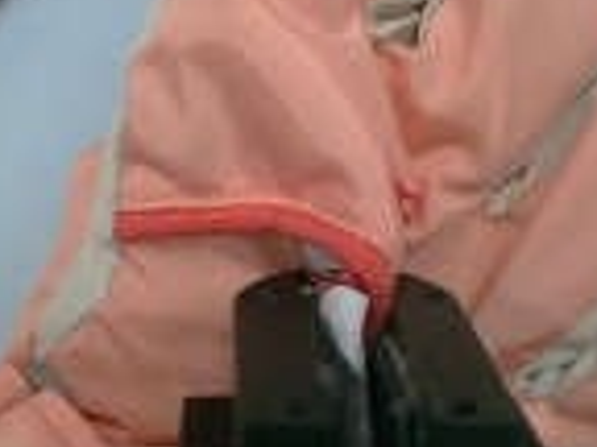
[request] How much distance separates the camera from point <495, 51>?
[reply] About 10.8 centimetres from the camera.
[request] Say the depth of point <31, 109>.
[reply] Point <31, 109> sits about 16.2 centimetres away.
[request] Which is the more distant of point <329, 188> and point <14, 35>?
[reply] I think point <14, 35>.
[request] What's the distance to point <354, 192> from the camera position?
[reply] About 10.0 centimetres.
[request] Point <151, 142> or point <22, 295>, which one's closer?
[reply] Closer: point <151, 142>
[request] Point <22, 295> to point <495, 51>, how far?
[reply] Just about 8.5 centimetres.
